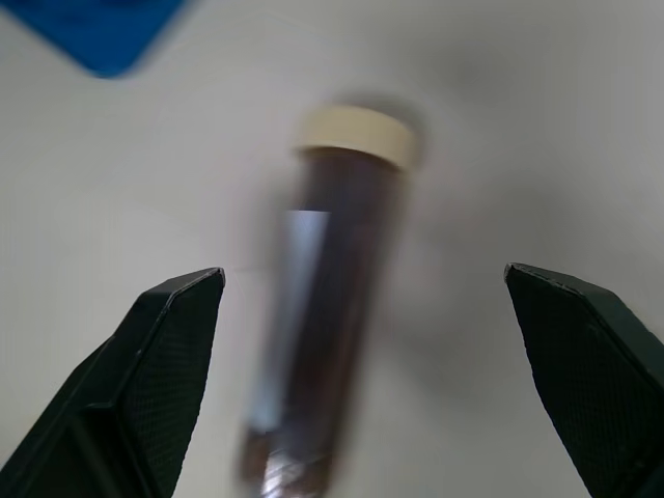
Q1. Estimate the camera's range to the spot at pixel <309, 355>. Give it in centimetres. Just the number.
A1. 11.7

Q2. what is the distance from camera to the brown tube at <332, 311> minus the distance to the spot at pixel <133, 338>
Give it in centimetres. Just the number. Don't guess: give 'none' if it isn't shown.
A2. 5.2

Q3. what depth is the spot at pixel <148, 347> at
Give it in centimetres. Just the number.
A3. 6.3

